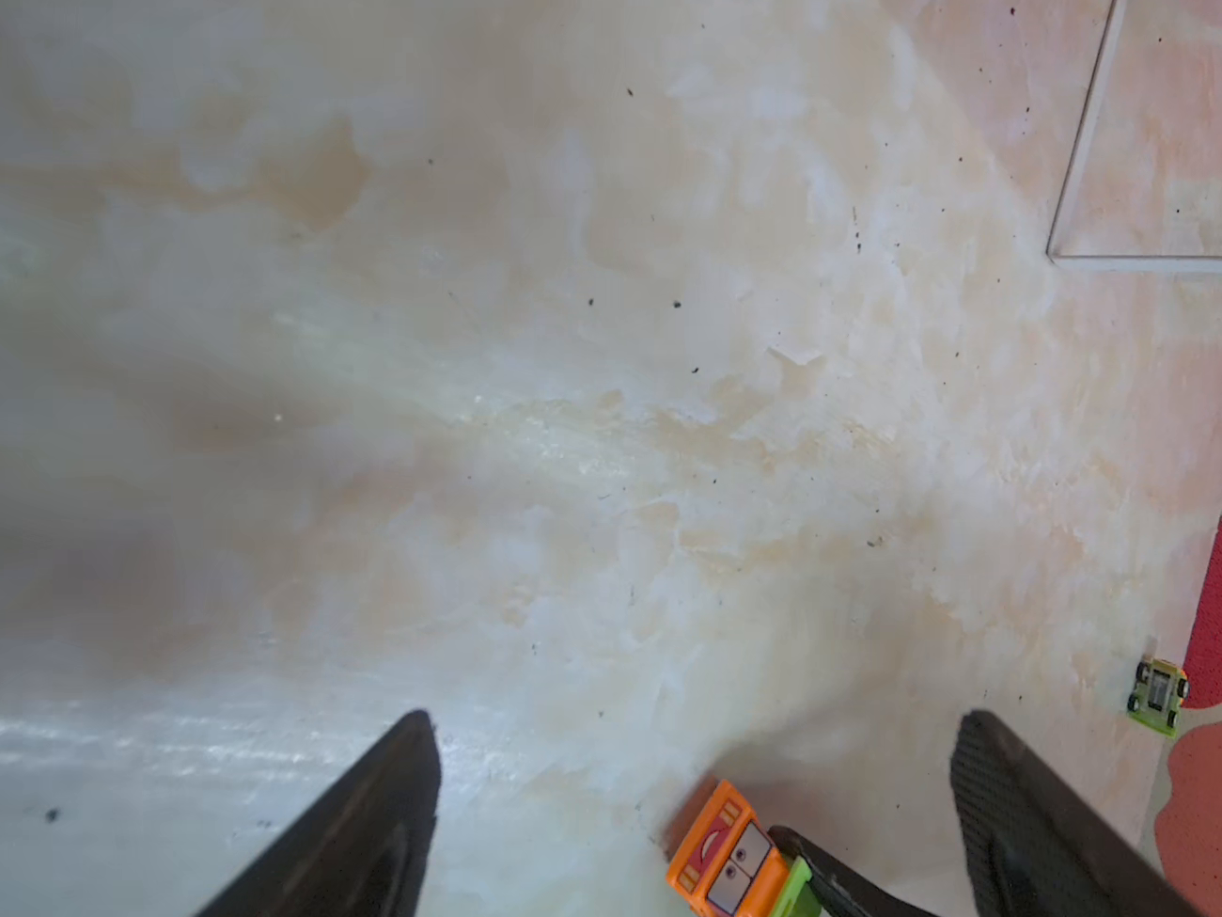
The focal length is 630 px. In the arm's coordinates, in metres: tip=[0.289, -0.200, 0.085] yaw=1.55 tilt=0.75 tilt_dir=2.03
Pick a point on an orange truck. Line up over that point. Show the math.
Orange truck: at (736, 878)
Spot straight below the gripper: (508, 571)
Error right in the picture: about 0.053 m
Error up in the picture: about -0.094 m
Picture right, in the arm's axes = (cos(yaw), sin(yaw)) = (cos(1.55), sin(1.55)) = (0.021, 1.000)
Picture up, in the arm's axes = (-sin(yaw), cos(yaw)) = (-1.000, 0.021)
Move = error right * picture right + error up * picture up = 0.053 * (0.021, 1.000) + (-0.094) * (-1.000, 0.021) = (0.095, 0.051) m
New position = tip + move = (0.289, -0.200) + (0.095, 0.051) = (0.384, -0.149) m
Length of the move = sqrt(0.095^2 + 0.051^2) = 0.108 m
Already lined up (within 0.02 m)? 0.108 >= 0.02, so no
